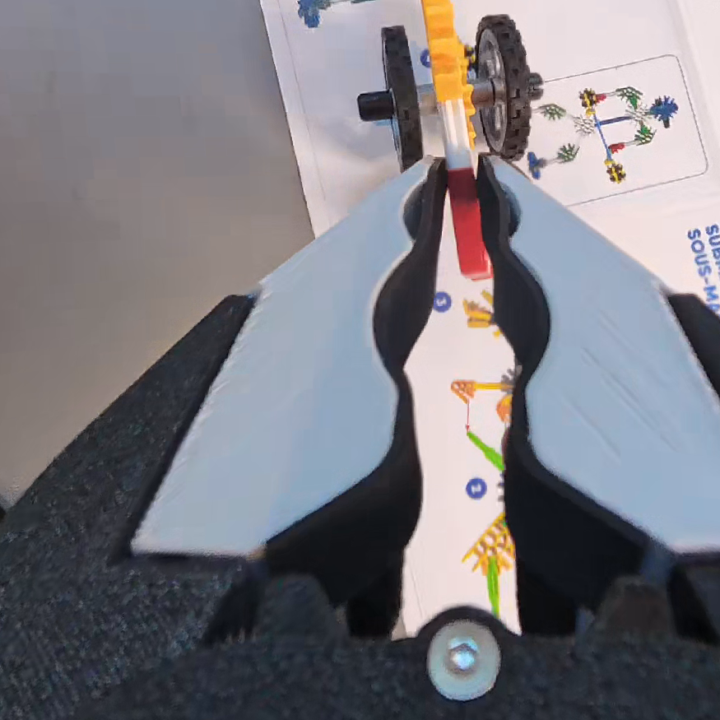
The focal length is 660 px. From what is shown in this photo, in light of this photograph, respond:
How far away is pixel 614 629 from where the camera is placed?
5.9cm

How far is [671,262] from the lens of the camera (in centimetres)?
21.4

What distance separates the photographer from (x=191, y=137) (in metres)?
0.22

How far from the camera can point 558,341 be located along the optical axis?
3.36 inches

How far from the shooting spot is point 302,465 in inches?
3.01

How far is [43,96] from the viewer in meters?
0.22

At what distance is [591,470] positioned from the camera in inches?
2.80
